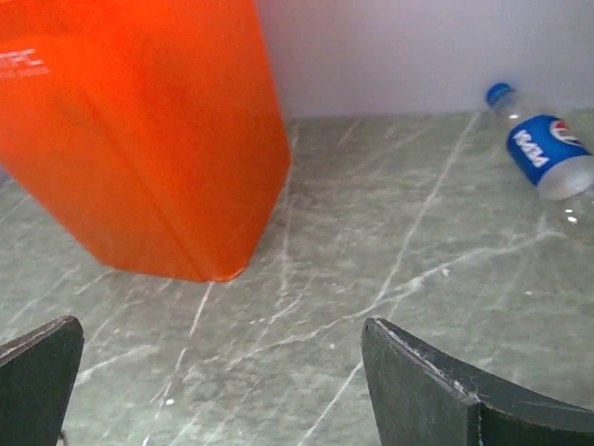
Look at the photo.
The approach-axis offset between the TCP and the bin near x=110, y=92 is 25.3 centimeters.
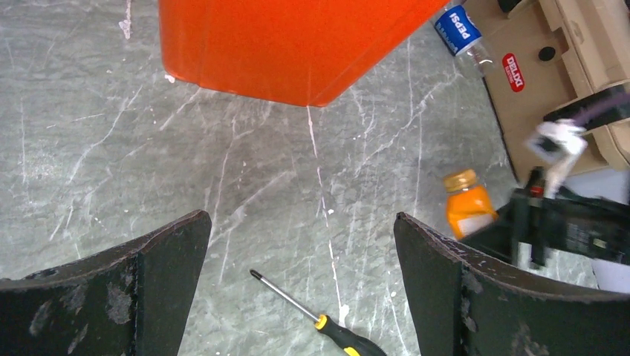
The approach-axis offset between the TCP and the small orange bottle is 13.7 centimeters.
